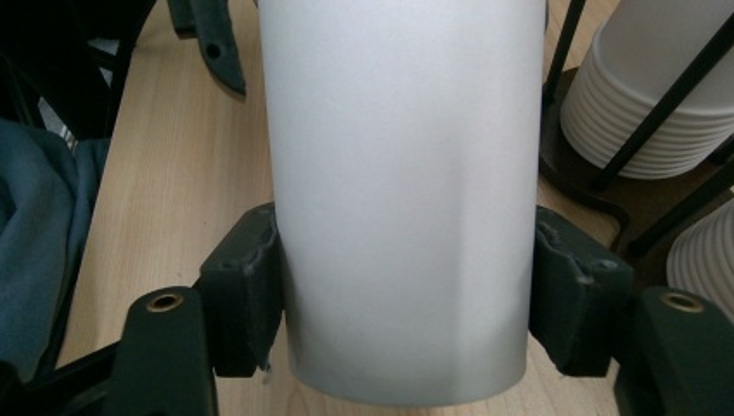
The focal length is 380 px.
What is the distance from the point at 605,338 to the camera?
69 millimetres

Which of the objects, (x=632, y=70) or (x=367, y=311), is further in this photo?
(x=632, y=70)

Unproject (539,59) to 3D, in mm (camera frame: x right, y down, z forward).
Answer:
(33, -28, 72)

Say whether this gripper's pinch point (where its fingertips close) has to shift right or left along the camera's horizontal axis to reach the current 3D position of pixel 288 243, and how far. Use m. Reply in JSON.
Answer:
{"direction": "left", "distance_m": 0.025}

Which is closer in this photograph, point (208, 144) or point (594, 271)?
point (594, 271)

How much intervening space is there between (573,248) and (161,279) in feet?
0.69

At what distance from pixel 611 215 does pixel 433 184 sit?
0.18m

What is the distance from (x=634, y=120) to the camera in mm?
169

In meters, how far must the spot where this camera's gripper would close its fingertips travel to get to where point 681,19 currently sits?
0.13

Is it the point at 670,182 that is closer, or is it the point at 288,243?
the point at 288,243

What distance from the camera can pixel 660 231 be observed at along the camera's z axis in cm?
16.1

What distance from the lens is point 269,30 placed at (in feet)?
0.24

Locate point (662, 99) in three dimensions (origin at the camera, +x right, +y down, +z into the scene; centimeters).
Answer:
(11.5, -4.2, 14.5)

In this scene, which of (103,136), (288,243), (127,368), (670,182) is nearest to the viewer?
(127,368)

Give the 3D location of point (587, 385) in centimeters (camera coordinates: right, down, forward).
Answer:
(9.7, 7.8, 16.4)

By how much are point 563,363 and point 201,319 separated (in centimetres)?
6.7

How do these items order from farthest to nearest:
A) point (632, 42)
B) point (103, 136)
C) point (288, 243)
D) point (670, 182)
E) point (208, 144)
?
point (103, 136) → point (208, 144) → point (670, 182) → point (632, 42) → point (288, 243)

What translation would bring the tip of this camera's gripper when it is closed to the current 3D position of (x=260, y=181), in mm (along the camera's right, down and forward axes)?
(-76, -23, 127)

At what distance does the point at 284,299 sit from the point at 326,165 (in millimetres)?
34

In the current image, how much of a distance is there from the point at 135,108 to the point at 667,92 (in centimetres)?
32.8

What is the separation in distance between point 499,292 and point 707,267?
0.13 m

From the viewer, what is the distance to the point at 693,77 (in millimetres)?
131

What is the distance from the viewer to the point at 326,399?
0.17 m

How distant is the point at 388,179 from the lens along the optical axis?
0.07 m

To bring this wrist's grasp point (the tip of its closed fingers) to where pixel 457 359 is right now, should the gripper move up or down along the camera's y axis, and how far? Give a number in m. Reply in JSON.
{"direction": "down", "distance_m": 0.022}

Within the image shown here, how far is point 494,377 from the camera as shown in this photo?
75 mm

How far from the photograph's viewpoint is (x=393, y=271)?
0.07m
